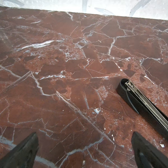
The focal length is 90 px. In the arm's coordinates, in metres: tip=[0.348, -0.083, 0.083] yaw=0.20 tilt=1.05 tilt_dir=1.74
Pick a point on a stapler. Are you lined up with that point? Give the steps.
Stapler: pixel (154, 115)
Where the gripper would land, going straight down: (80, 143)
Gap right in the picture ≈ 0.125 m
Gap up in the picture ≈ 0.037 m
Picture right, in the arm's axes = (cos(yaw), sin(yaw)) = (cos(0.20), sin(0.20)) = (0.980, 0.199)
Picture up, in the arm's axes = (-sin(yaw), cos(yaw)) = (-0.199, 0.980)
Move = gap right · picture right + gap up · picture up = 0.125 · (0.980, 0.199) + 0.037 · (-0.199, 0.980) = (0.115, 0.061) m
New position = tip + move = (0.348, -0.083) + (0.115, 0.061) = (0.463, -0.022) m
Length of the move = √(0.115² + 0.061²) = 0.130 m
Lined up (within 0.02 m)? 0.130 ≥ 0.02, so no
